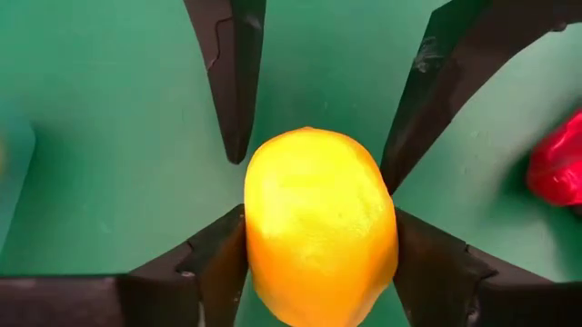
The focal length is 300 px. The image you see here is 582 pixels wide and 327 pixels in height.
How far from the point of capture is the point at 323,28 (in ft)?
0.553

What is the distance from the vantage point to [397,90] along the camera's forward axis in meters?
0.150

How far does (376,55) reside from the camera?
0.160 m

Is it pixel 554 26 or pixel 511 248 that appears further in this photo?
pixel 511 248

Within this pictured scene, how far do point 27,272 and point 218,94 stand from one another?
104 millimetres

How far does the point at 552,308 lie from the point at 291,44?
155 millimetres

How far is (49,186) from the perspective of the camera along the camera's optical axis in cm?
13.0

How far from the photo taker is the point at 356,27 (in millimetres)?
169

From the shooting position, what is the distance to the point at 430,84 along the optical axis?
0.292ft

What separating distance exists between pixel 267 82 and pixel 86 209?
0.334 ft

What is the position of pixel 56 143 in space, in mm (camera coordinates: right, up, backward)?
(-113, 11, -138)

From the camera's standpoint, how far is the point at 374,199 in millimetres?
85

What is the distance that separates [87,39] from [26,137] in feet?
0.220

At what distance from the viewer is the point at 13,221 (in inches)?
4.89

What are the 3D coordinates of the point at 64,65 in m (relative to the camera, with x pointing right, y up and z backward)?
(-0.125, 0.055, -0.158)

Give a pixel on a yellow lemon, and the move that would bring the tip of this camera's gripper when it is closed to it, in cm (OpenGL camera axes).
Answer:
(320, 231), offset (-0.3, 0.2, 3.0)

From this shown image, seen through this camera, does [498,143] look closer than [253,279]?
No

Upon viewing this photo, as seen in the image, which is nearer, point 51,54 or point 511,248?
point 511,248
